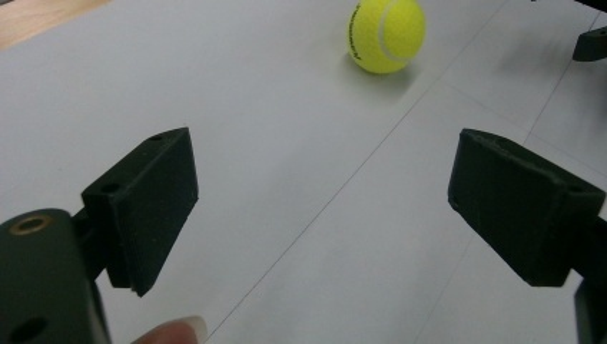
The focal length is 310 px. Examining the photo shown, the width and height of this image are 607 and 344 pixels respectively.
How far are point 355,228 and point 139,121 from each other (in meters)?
0.182

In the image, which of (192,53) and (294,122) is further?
(192,53)

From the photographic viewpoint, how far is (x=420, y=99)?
0.279 m

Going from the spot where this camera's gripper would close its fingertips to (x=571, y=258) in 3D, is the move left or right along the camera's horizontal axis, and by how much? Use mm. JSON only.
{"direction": "right", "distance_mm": 55}

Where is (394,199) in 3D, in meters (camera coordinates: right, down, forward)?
(0.066, 0.020, 0.225)

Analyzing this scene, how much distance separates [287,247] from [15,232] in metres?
0.150

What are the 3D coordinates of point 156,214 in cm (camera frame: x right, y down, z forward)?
(-3.7, 1.1, 7.8)

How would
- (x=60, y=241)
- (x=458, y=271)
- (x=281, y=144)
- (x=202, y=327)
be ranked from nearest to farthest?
(x=60, y=241) < (x=202, y=327) < (x=458, y=271) < (x=281, y=144)

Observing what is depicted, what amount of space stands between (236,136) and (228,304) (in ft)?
0.395

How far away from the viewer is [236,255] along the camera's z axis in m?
0.195

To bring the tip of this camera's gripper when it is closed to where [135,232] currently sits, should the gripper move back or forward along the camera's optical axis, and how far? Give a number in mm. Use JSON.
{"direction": "back", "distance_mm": 38}

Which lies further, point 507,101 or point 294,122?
point 507,101

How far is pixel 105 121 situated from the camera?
23.7 centimetres

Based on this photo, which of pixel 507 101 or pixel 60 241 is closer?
pixel 60 241

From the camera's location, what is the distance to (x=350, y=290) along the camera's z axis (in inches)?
7.50

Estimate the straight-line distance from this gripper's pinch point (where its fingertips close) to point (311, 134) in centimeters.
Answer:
14.3

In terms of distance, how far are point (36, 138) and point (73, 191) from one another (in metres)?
0.058

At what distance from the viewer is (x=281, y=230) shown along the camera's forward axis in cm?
20.6

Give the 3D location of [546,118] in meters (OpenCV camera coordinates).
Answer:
(0.223, -0.050, 0.283)

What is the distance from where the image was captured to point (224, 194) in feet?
0.704

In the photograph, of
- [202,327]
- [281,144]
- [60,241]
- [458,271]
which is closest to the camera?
[60,241]

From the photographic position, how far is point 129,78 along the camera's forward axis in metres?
0.261

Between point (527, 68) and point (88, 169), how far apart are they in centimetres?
40.7

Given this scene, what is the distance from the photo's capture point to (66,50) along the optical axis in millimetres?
271

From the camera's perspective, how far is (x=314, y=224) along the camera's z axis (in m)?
0.210

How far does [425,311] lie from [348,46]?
8.45 inches

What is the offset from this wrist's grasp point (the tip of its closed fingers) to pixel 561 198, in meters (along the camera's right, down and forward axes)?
(0.050, 0.010, -0.043)
